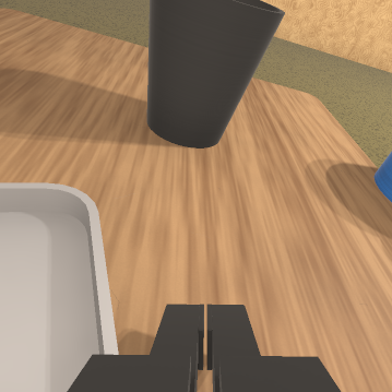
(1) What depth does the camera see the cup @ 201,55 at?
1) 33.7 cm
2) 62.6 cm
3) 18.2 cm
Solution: 3
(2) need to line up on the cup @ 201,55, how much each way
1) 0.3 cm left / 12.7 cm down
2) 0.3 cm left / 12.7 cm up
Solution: 2
